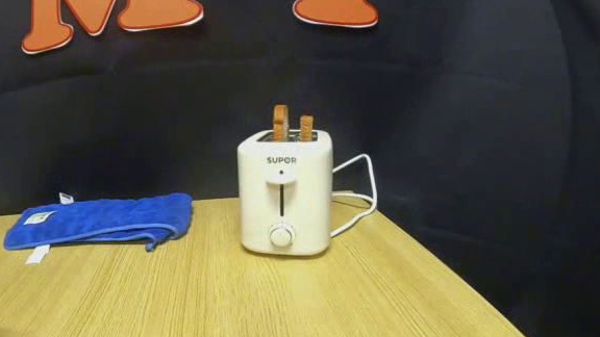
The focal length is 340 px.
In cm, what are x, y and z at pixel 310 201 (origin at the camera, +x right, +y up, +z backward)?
(1.4, -4.6, -41.9)

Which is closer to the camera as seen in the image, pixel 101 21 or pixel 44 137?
pixel 101 21

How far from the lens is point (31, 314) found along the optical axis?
25.0 cm

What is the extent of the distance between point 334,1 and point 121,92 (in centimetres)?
44.9

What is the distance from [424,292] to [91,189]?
0.660 meters

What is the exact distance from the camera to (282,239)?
1.381ft

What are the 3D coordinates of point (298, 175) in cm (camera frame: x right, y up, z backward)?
(-0.2, -0.9, -40.9)

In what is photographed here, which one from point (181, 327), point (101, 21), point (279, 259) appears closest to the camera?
point (181, 327)

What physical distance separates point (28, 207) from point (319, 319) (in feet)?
2.340

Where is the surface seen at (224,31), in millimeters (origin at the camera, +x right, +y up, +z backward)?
(-118, 289, -553)

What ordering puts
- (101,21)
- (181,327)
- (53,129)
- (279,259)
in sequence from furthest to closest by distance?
(53,129) → (101,21) → (279,259) → (181,327)

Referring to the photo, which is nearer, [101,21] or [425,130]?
[101,21]

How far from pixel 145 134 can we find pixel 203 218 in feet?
0.727

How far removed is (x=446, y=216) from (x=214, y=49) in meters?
0.573

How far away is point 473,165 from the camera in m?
0.588

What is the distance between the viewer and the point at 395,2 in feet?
1.855

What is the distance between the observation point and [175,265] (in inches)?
16.10

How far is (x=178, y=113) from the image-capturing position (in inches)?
23.40

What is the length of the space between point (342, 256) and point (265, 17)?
477 mm

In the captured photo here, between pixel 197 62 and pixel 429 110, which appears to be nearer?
pixel 197 62

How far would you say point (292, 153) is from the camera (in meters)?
0.406

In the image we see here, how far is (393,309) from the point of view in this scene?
0.315 meters

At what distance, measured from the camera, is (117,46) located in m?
0.522
